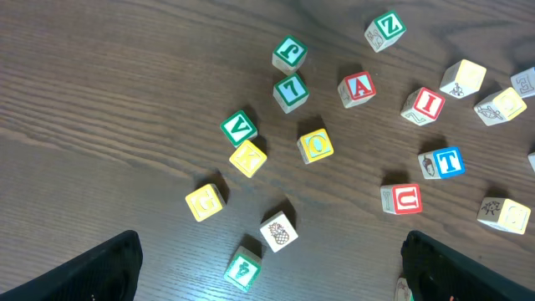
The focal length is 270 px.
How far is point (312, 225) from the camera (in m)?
0.314
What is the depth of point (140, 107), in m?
0.326
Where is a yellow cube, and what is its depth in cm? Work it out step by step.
Location: (247, 159)
Edge pixels: (237, 148), (258, 167)
Span in pixels = √((258 - 237)² + (167 - 148)²) = 28 px
Physical span ≈ 3.0 cm
Distance from the camera = focal length × physical span / span in pixels = 270 × 3.0 / 28 = 28.9 cm
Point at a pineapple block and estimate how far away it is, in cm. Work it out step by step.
Location: (279, 233)
Edge pixels: (269, 218), (287, 244)
Span in pixels = √((287 - 269)² + (244 - 218)²) = 32 px
Physical span ≈ 3.2 cm
Distance from the camera = focal length × physical span / span in pixels = 270 × 3.2 / 32 = 27.0 cm
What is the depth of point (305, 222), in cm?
31.4
